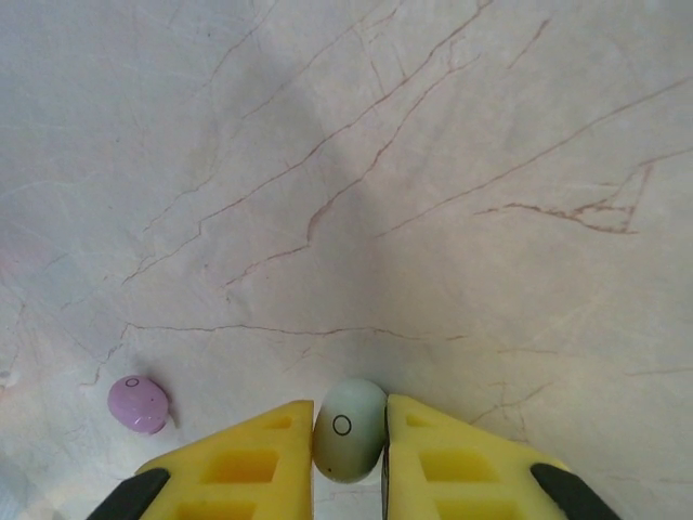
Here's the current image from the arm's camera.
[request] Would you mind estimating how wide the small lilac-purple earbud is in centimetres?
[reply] roughly 2.1cm
